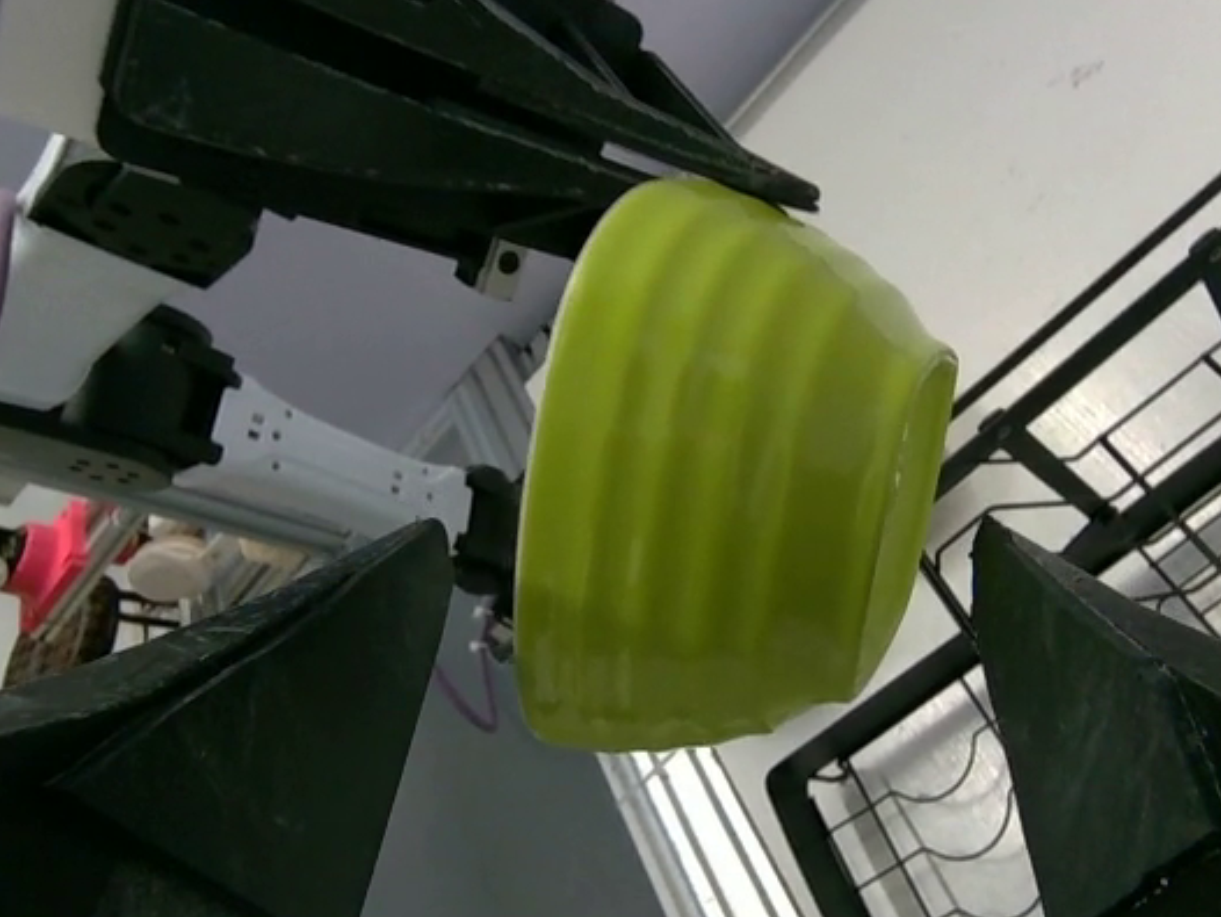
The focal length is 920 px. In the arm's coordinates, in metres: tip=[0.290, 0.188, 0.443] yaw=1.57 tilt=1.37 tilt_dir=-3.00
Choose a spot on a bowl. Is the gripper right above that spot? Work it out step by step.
Bowl: pixel (723, 502)
Where the gripper would land: (707, 540)
Gap right in the image ~ 0.016 m
Gap up in the image ~ -0.003 m
Image right, in the arm's axes = (cos(yaw), sin(yaw)) = (cos(1.57), sin(1.57)) = (0.001, 1.000)
Image up, in the arm's axes = (-sin(yaw), cos(yaw)) = (-1.000, 0.001)
Move = gap right * image right + gap up * image up = 0.016 * (0.001, 1.000) + (-0.003) * (-1.000, 0.001) = (0.003, 0.016) m
Target = tip + move = (0.290, 0.188) + (0.003, 0.016) = (0.293, 0.204) m
Length of the move = sqrt(0.003**2 + 0.016**2) = 0.016 m
Lined up (within 0.02 m)? 0.016 < 0.02, so yes
